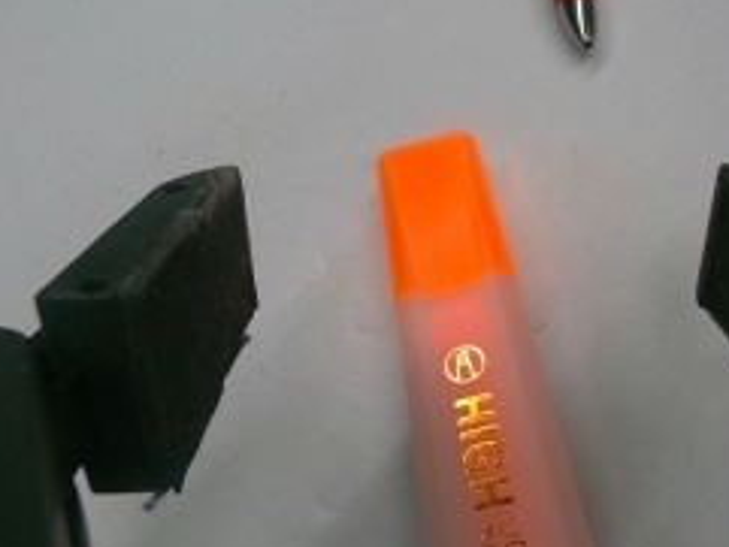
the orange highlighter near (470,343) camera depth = 11 cm
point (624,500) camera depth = 10 cm
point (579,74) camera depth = 16 cm
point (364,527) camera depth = 12 cm
